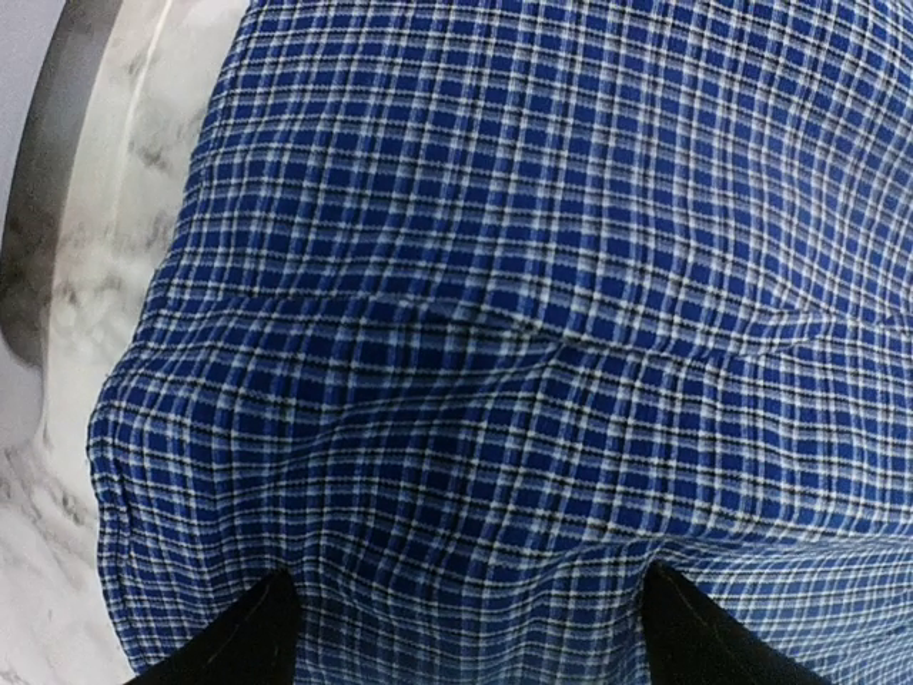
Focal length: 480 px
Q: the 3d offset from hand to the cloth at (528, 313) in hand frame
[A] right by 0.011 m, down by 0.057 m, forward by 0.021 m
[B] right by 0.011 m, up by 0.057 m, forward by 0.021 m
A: [B] right by 0.011 m, up by 0.057 m, forward by 0.021 m
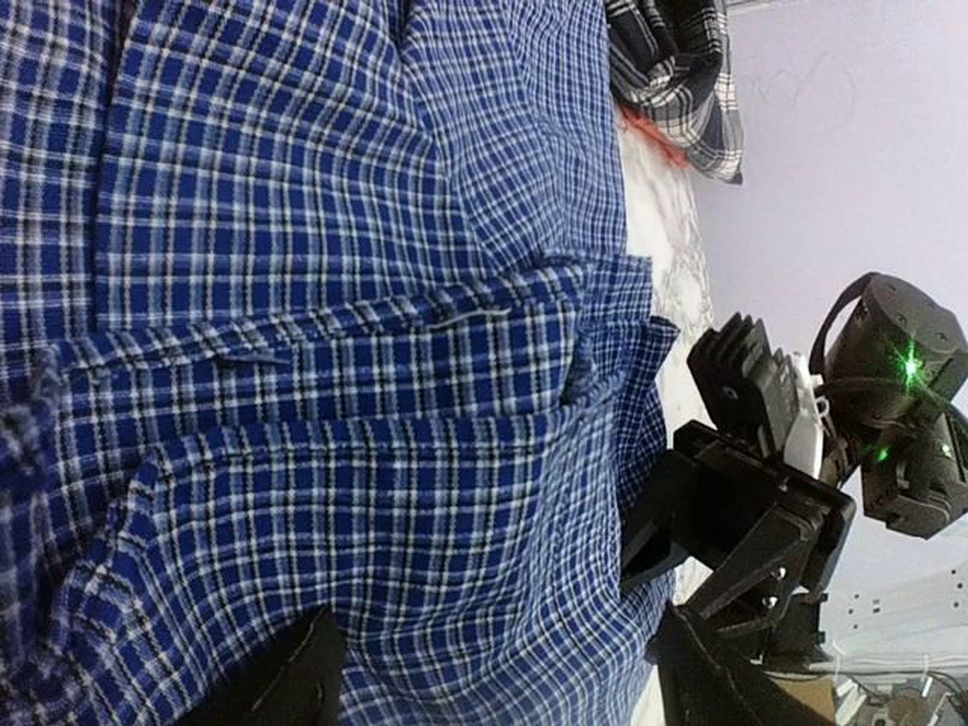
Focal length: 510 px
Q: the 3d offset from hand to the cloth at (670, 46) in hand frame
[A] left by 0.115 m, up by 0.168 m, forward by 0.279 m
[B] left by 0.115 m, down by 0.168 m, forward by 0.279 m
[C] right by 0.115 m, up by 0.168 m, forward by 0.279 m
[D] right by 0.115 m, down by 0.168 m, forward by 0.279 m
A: [C] right by 0.115 m, up by 0.168 m, forward by 0.279 m
